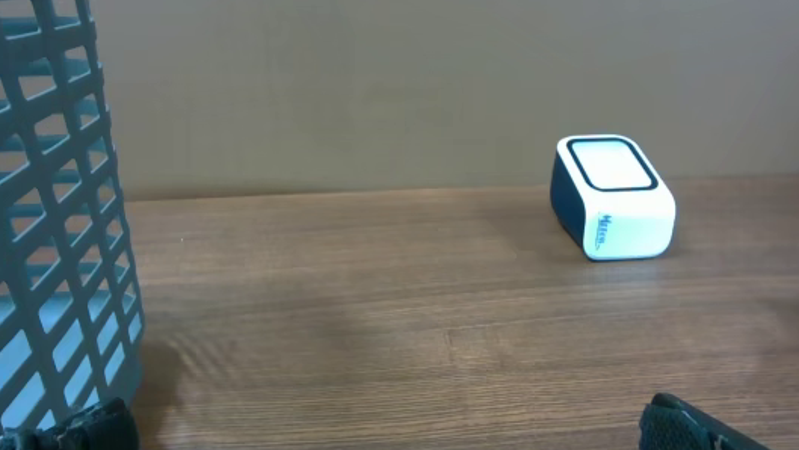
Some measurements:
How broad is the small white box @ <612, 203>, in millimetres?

roughly 120 mm

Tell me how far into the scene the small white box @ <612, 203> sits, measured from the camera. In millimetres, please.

roughly 450 mm

